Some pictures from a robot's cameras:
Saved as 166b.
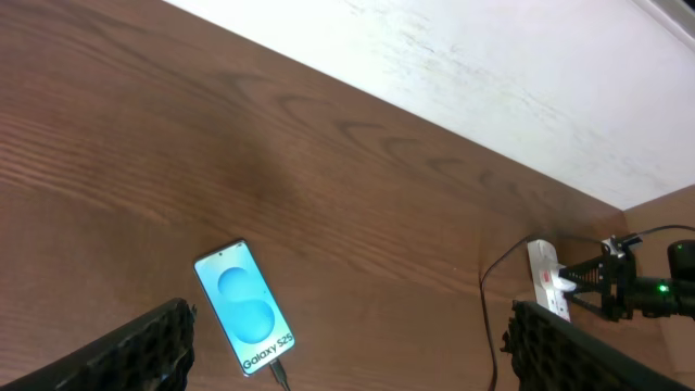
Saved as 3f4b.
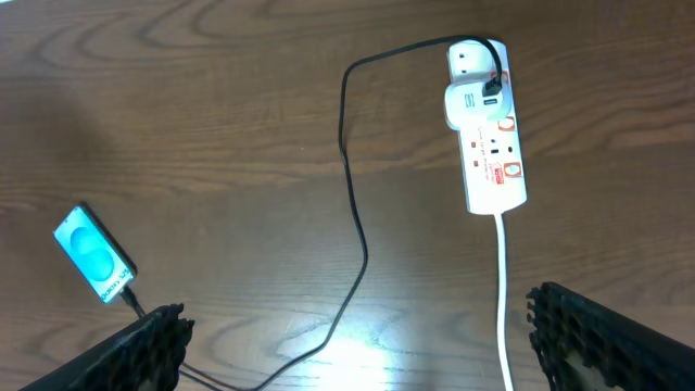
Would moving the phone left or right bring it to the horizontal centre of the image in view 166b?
right
